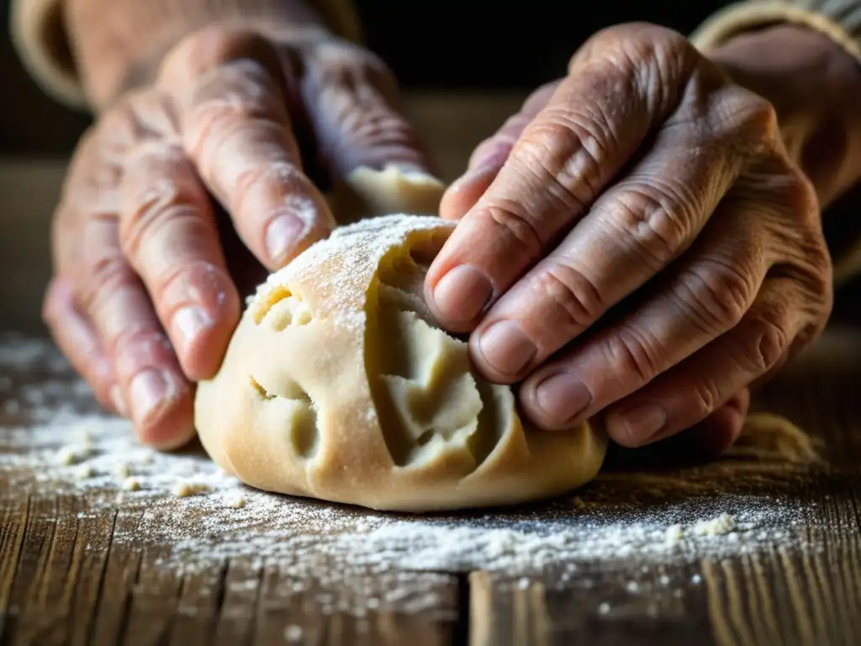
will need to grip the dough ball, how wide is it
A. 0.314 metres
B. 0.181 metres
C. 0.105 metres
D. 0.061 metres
C. 0.105 metres

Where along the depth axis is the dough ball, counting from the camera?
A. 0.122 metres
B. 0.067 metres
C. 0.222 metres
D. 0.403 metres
D. 0.403 metres

